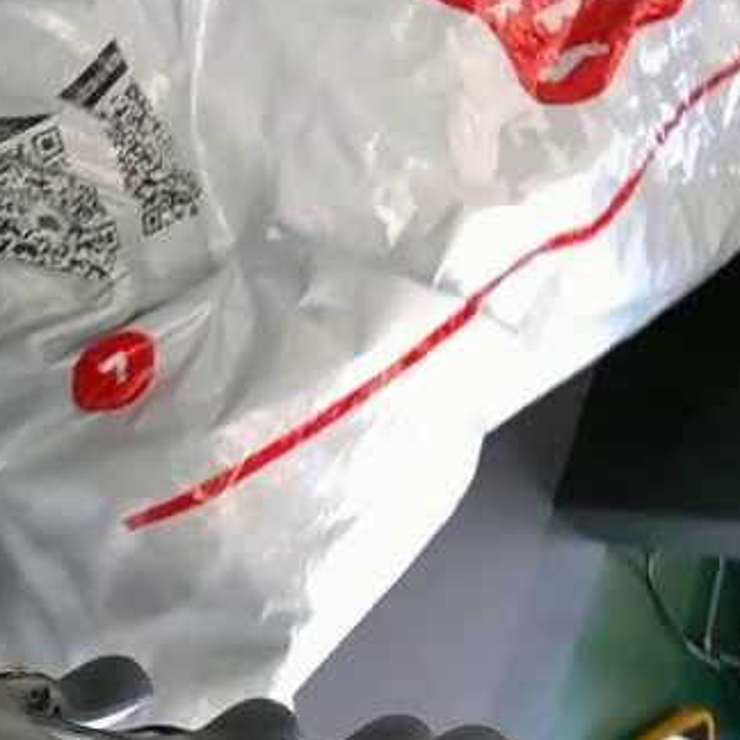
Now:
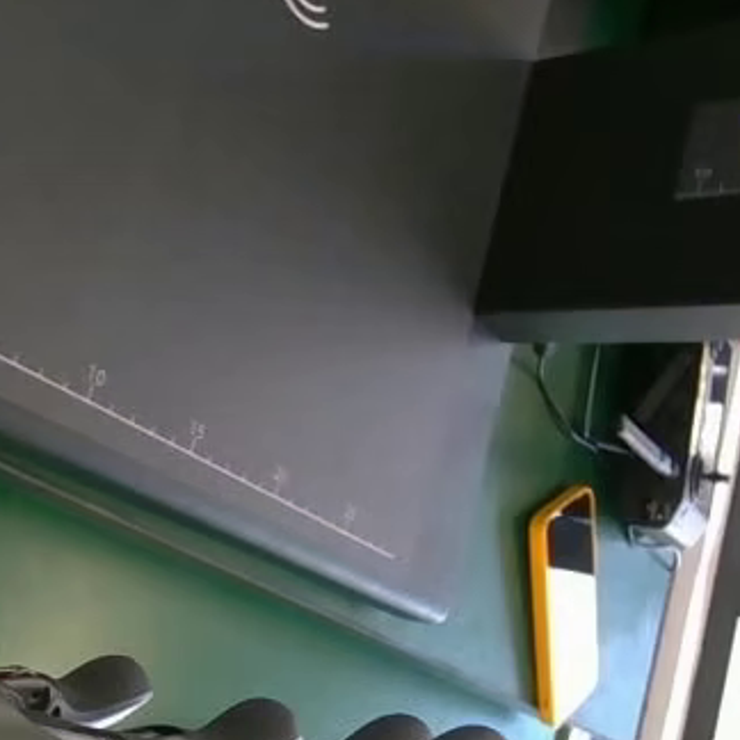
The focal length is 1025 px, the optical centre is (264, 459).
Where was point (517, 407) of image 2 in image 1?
[616, 606]
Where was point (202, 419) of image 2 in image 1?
hidden
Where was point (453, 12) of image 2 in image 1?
hidden
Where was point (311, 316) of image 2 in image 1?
hidden
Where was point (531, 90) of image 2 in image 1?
hidden
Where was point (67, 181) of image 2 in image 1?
out of view
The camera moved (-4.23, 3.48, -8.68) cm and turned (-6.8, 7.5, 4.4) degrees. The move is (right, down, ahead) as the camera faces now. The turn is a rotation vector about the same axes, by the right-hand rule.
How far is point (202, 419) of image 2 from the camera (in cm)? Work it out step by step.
In image 1: hidden, so can't triangulate
Depth ≈ 36.4 cm
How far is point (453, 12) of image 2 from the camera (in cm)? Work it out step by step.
In image 1: hidden, so can't triangulate
Depth ≈ 46.1 cm
